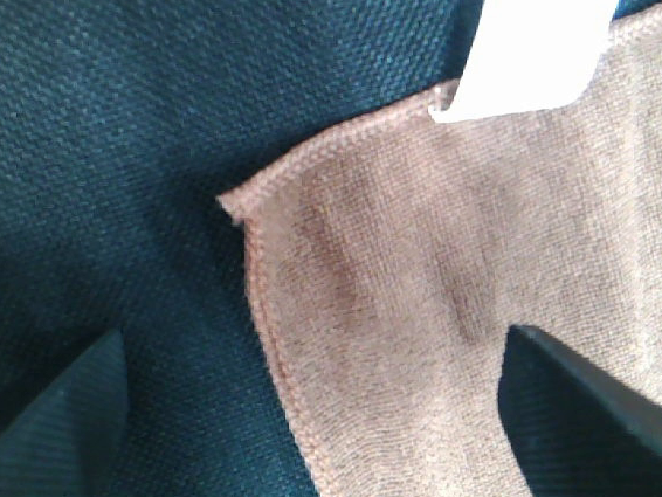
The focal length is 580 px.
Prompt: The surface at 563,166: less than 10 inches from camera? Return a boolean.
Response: True

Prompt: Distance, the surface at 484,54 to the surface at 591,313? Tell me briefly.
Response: Roughly 2.5 inches in a straight line.

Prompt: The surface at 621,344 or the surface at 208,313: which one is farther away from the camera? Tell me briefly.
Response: The surface at 621,344, it's more distant.

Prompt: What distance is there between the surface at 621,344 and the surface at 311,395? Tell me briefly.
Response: I'd say 2.9 inches.

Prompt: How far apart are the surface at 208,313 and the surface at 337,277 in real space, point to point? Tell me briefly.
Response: The distance is about 1.1 inches.

